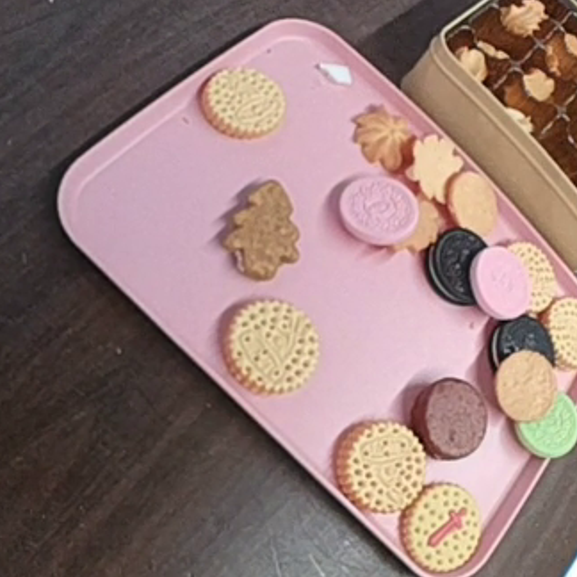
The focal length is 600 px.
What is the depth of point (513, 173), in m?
0.339
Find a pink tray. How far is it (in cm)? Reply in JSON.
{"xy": [146, 203], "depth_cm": 30.8}
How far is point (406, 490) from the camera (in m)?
0.292
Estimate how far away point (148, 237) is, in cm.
30.4
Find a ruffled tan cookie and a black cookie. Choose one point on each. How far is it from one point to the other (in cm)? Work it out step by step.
Ruffled tan cookie: pixel (383, 136), depth ≈ 34.1 cm
Black cookie: pixel (522, 333), depth ≈ 32.8 cm
Difference across the image ≈ 14.4 cm
Depth difference = 34.1 − 32.8 = 1.3 cm
Total distance = √(difference across the image² + depth difference²) = √(14.4² + 1.3²) = 14.5 cm
